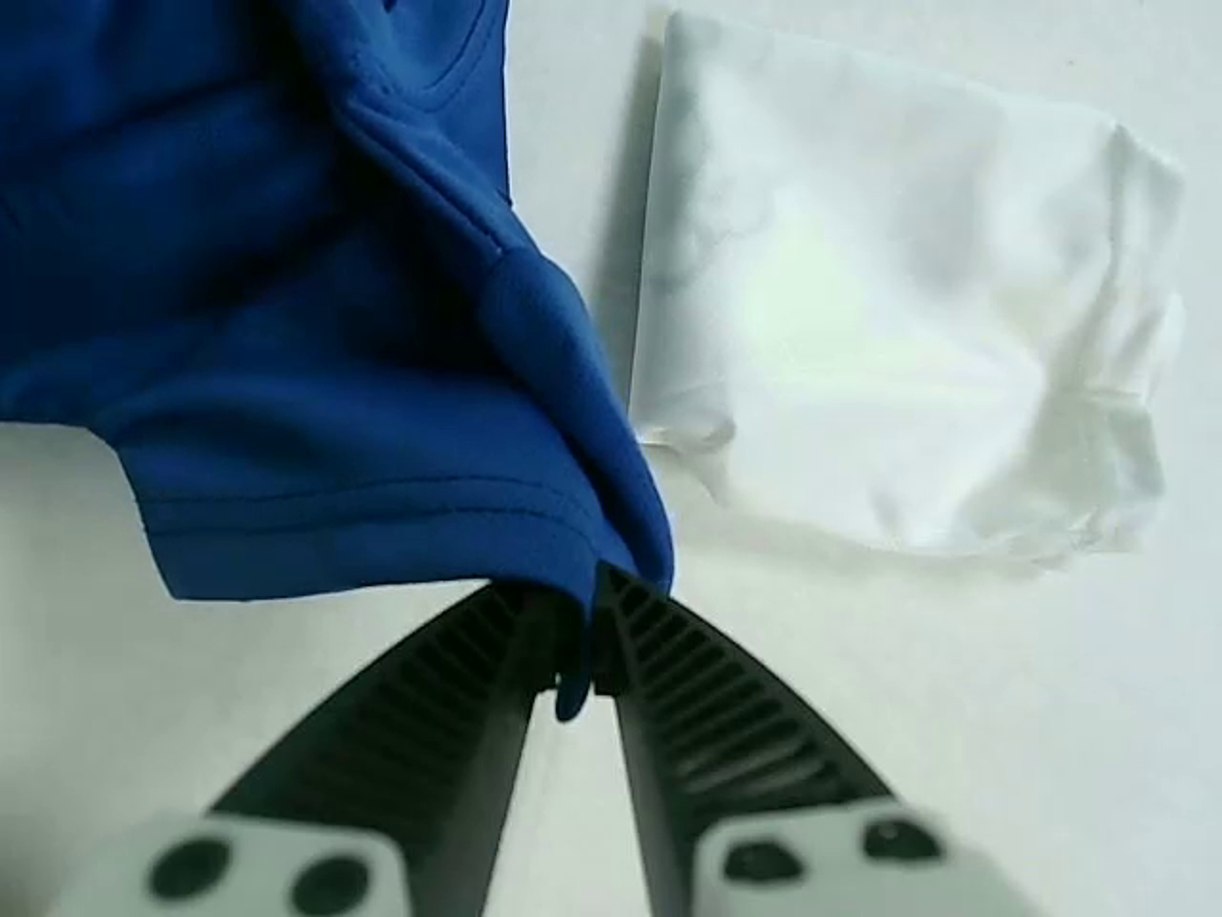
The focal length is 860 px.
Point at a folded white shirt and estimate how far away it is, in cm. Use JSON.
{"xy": [898, 325], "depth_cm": 23.3}
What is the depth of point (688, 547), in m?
0.24
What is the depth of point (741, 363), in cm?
20.9
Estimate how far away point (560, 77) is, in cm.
23.0
